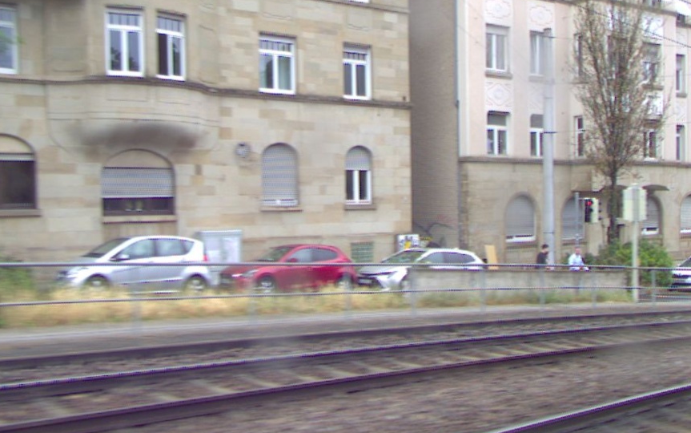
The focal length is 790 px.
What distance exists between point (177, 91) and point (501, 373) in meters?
15.4

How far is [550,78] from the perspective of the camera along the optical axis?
34.8 m

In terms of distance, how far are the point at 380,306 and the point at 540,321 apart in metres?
3.15

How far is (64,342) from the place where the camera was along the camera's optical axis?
31.3ft

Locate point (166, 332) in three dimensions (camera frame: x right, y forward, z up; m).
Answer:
(-2.52, 10.87, -1.57)

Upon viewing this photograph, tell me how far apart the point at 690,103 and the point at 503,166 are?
46.6 feet

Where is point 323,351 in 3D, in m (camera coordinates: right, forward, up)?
(-0.32, 10.79, -1.77)

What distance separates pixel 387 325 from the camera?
1285 cm

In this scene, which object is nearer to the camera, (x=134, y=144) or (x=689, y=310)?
(x=689, y=310)

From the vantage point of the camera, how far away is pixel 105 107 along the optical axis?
21.5 meters

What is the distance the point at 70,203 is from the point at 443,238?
15.9 metres

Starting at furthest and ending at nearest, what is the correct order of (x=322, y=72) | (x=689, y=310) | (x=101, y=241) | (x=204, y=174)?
1. (x=322, y=72)
2. (x=204, y=174)
3. (x=101, y=241)
4. (x=689, y=310)

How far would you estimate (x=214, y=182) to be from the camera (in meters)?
24.6

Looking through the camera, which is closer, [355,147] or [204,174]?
[204,174]

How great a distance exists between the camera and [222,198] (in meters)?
24.8

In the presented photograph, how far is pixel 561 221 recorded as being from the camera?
35.6 m

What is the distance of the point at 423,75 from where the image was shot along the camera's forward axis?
3306cm

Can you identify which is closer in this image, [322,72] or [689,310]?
[689,310]

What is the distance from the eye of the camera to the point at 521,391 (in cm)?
867

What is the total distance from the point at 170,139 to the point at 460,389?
16.4 metres

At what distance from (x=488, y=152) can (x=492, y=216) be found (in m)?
2.46

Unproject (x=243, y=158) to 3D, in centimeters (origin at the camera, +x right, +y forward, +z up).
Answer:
(-331, 2534, 180)

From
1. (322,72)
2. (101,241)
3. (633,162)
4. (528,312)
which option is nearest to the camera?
(528,312)
